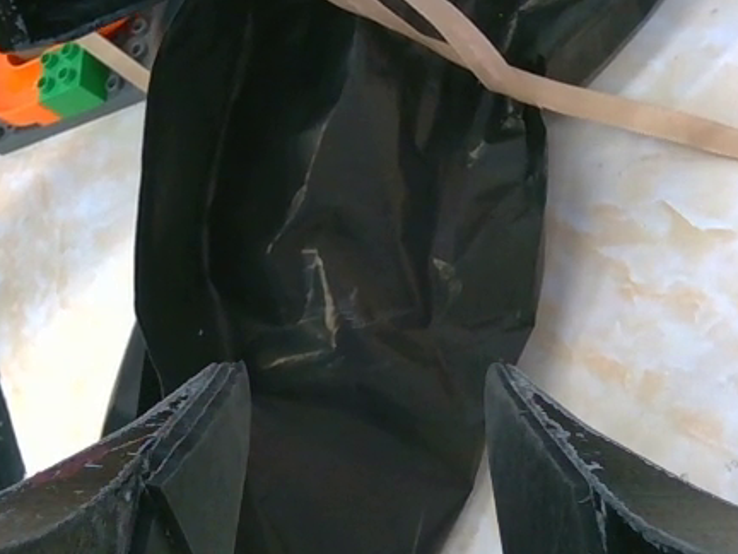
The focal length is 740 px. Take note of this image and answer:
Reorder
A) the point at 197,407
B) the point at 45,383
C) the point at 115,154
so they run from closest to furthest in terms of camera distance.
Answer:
the point at 197,407, the point at 45,383, the point at 115,154

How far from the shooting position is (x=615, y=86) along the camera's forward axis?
0.939ft

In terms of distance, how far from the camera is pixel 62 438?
364 mm

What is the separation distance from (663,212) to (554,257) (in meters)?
0.04

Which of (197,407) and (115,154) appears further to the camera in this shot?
(115,154)

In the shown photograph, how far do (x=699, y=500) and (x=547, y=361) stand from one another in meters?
0.19

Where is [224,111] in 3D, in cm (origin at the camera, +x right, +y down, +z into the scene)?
(-4.4, -5.0, 22.4)

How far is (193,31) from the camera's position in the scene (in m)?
0.20

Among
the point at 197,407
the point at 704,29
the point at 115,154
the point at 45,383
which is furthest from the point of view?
the point at 115,154

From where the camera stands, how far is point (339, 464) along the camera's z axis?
22.6 centimetres

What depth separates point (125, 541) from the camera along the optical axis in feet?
0.26

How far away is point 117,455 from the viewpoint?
0.314 ft

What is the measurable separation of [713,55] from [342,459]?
199 mm

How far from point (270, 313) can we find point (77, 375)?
0.639 ft

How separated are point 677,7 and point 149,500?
27.8cm

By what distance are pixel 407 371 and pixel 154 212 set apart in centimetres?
9.1

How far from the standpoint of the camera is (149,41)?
41.0 centimetres

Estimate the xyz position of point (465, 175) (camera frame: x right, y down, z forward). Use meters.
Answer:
(0.033, -0.035, 0.253)

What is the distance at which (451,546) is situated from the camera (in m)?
0.26

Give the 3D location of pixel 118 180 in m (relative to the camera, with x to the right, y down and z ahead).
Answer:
(-0.135, -0.052, 0.401)

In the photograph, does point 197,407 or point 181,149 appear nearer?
point 197,407

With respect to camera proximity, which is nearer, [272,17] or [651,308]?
[272,17]

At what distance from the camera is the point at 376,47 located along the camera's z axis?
0.22 meters
